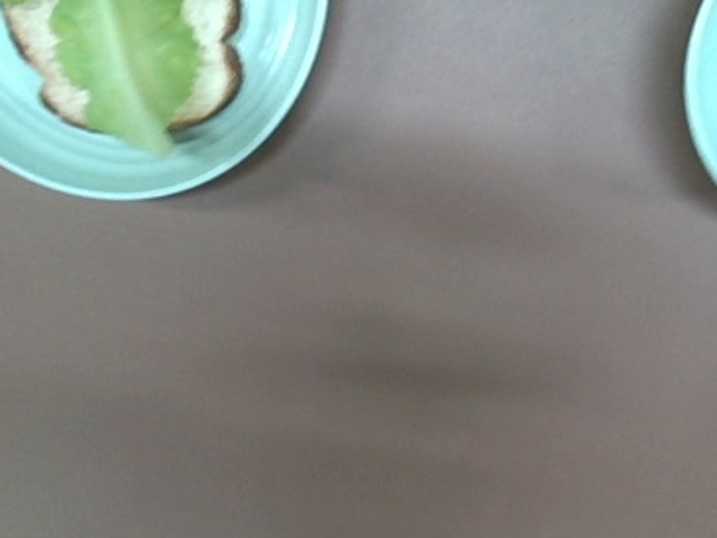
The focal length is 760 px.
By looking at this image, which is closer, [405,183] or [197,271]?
[405,183]

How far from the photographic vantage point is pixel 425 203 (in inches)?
14.51

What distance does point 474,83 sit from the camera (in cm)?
35.3

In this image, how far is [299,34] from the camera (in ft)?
1.132

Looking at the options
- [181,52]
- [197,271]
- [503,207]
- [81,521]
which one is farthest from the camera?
[81,521]

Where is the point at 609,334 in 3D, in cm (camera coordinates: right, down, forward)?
(12.6, 3.3, 37.2)

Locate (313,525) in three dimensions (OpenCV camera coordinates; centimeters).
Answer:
(-2.5, 14.4, 42.0)

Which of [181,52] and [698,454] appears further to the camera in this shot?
[698,454]

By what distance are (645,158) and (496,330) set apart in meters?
0.109

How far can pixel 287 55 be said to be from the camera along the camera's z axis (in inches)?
13.72

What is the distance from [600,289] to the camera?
367 mm

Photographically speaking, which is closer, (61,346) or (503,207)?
(503,207)

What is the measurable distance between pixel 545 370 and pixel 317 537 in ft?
0.527

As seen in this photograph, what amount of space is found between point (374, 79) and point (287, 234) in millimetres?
85

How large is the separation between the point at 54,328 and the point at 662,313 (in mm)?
313

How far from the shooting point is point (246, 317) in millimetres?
395

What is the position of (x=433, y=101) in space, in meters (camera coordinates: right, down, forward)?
(0.035, -0.077, 0.357)

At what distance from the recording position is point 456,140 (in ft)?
1.180

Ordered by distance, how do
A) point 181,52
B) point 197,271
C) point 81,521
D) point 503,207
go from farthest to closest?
point 81,521
point 197,271
point 503,207
point 181,52

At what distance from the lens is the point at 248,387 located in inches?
15.94

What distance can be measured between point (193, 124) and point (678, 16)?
22.2 cm

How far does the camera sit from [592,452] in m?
0.388

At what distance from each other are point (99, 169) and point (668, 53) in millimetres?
266
